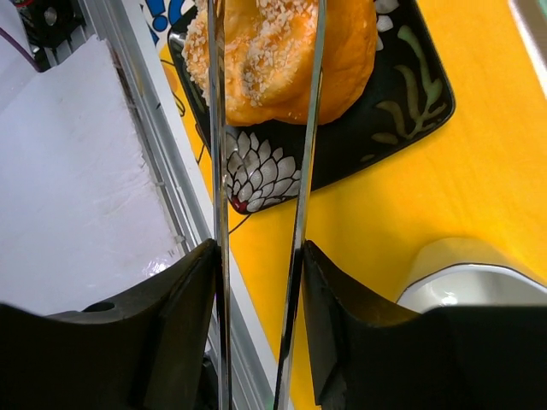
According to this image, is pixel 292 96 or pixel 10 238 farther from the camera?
pixel 10 238

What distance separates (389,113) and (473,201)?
8.7cm

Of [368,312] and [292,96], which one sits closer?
[368,312]

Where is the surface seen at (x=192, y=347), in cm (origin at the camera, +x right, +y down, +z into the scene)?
(-2.5, 4.2, 10.2)

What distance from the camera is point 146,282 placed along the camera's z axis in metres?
0.10

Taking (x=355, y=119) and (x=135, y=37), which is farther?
(x=135, y=37)

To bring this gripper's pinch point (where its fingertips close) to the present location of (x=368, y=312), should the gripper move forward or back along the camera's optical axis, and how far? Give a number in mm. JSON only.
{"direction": "back", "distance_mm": 77}

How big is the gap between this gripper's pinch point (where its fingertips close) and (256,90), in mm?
100

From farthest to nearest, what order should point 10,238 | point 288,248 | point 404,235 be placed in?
point 10,238, point 288,248, point 404,235

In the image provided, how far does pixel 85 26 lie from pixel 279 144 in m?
0.29

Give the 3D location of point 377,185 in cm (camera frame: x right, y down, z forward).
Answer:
(8.1, -1.9, 26.3)

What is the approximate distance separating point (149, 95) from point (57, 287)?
0.30 metres

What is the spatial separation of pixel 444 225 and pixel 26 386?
0.848 ft

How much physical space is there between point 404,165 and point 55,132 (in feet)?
1.37

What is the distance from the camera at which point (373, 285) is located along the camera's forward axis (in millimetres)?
274

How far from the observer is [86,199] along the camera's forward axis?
16.17 inches

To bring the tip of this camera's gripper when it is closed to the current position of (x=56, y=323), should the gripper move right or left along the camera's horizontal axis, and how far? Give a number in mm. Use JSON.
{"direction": "left", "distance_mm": 21}

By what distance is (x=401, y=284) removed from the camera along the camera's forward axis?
0.26 m

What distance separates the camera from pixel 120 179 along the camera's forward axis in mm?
383

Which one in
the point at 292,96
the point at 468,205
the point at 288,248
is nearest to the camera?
the point at 292,96

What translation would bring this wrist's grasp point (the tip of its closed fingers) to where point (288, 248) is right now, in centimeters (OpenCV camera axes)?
(2.0, 1.9, 15.5)

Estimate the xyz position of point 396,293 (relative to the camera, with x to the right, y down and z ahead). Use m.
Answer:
(0.097, 0.066, 0.265)

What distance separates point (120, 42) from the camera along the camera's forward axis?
366 mm

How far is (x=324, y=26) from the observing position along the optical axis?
0.17 metres

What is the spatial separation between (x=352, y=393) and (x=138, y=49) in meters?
0.39

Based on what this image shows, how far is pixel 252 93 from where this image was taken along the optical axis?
0.656 feet

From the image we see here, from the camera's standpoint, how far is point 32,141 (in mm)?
445
